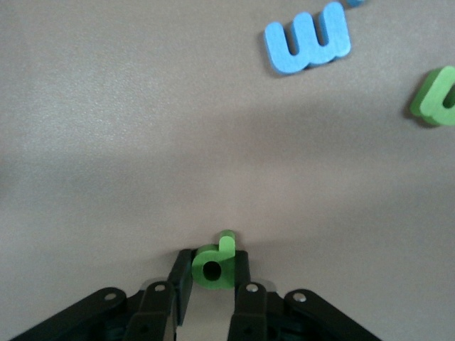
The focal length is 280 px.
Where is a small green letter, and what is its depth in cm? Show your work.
Pixel: (214, 262)
Opposite edges: (193, 259), (234, 259)
Apparent size = 234 - 193 = 41 px
Physical size ≈ 2.2 cm
Depth = focal length * physical size / apparent size = 280 * 2.2 / 41 = 15.0 cm
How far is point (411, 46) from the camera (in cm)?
13.1
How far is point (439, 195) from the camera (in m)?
0.145
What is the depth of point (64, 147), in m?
0.145
